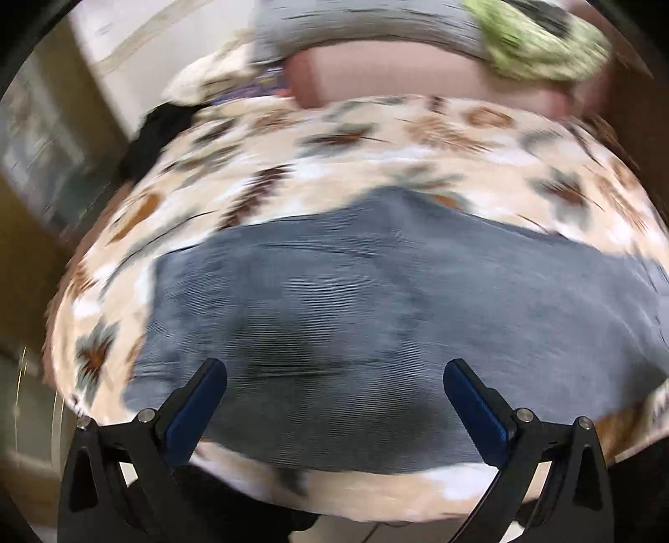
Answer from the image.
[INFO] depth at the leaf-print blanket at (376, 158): 0.333 m
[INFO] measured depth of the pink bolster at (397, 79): 0.454 m
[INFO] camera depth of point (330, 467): 0.136 m
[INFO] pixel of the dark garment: (163, 129)
